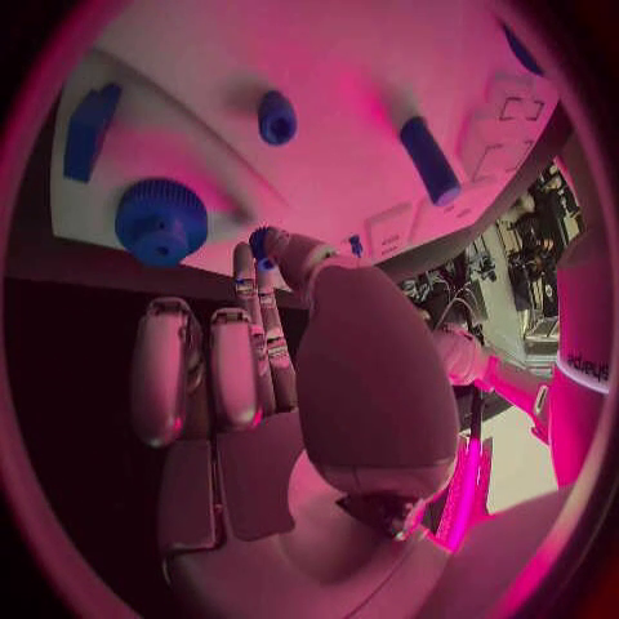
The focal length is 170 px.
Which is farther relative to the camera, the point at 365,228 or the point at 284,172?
the point at 365,228

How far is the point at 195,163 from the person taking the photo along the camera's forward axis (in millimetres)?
64

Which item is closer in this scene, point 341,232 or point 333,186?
point 333,186

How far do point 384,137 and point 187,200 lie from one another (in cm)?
11.1

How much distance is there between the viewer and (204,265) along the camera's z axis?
0.157m

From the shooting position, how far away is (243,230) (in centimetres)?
13.0

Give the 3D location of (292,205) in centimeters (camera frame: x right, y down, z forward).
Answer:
(-0.9, -6.0, 11.7)

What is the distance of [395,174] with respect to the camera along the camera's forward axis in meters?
0.100

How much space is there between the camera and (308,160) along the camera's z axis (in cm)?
8.0

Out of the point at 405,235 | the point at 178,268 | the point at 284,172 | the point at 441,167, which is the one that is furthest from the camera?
the point at 405,235

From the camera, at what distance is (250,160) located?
0.072 meters

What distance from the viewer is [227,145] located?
2.40 inches

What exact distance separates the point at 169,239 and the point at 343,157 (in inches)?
4.13

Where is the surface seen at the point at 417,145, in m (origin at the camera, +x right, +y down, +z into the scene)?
(0.056, -0.065, 0.061)

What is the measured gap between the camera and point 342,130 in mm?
65

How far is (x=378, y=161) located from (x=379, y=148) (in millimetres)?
10

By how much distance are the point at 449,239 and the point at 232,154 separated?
39.8 cm

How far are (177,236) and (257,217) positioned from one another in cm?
5.9

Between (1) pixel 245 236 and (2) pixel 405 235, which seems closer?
(1) pixel 245 236

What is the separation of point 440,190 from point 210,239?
15.6 cm

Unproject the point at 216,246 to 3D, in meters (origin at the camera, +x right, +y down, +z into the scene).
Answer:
(-0.079, -0.045, 0.138)

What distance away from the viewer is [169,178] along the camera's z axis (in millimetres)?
65

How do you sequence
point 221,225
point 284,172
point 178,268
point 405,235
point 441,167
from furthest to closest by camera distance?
point 405,235, point 178,268, point 221,225, point 284,172, point 441,167
